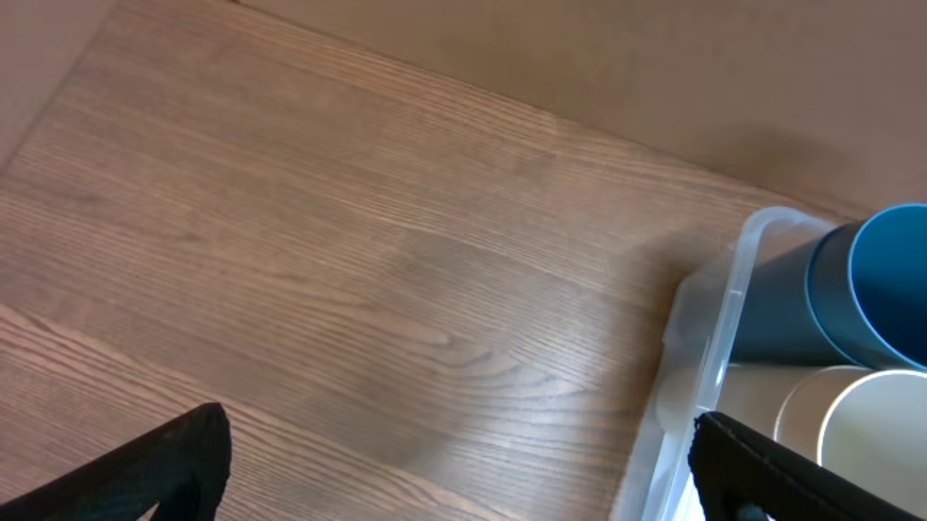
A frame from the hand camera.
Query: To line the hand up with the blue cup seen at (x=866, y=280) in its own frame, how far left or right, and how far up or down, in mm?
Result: right 266 millimetres, down 74 millimetres
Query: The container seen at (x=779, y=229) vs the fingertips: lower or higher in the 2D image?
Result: higher
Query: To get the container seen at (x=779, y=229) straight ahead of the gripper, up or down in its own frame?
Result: down
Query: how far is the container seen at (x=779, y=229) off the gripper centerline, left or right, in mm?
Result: right 224 millimetres
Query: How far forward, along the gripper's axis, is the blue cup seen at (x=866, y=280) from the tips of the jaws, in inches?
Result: 7.9 inches
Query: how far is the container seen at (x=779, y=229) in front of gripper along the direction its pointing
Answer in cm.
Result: 23.8 centimetres
